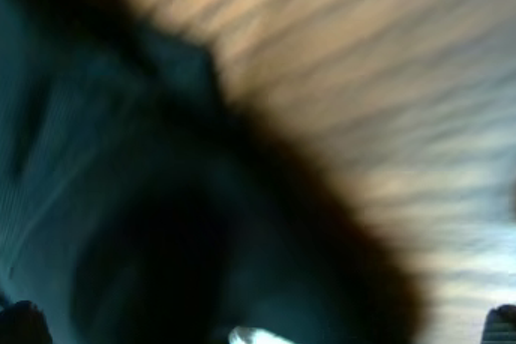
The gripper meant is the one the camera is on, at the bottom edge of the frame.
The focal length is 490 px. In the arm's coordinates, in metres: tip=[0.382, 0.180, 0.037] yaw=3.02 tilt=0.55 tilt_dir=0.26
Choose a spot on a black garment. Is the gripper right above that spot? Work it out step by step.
Black garment: pixel (30, 165)
Where the gripper would land: (350, 197)
Offset right in the image ≈ -0.081 m
Offset up in the image ≈ 0.002 m
Image right, in the arm's axes = (cos(yaw), sin(yaw)) = (cos(3.02), sin(3.02)) = (-0.993, 0.121)
Image up, in the arm's axes = (-sin(yaw), cos(yaw)) = (-0.121, -0.993)
Move = offset right × image right + offset up × image up = -0.081 × (-0.993, 0.121) + 0.002 × (-0.121, -0.993) = (0.080, -0.012) m
Goal = tip + move = (0.382, 0.180) + (0.080, -0.012) = (0.462, 0.168) m
Length of the move = √(0.080² + (-0.012)²) = 0.081 m
Lined up (within 0.02 m)? 0.081 ≥ 0.02, so no
